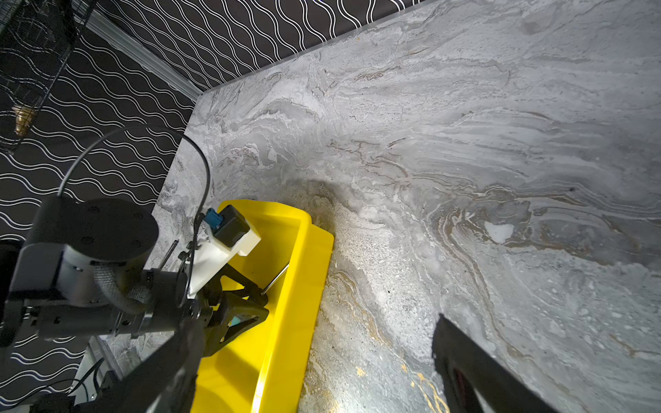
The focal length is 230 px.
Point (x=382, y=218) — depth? about 0.279 meters
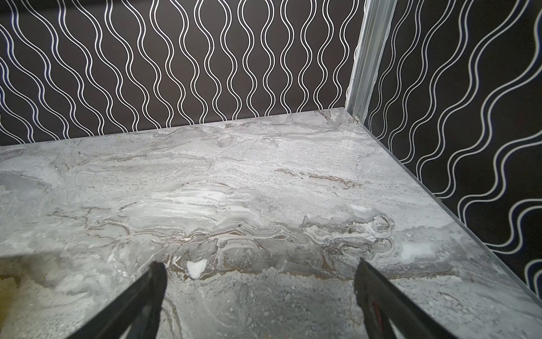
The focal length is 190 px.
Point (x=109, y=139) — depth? about 0.406 meters
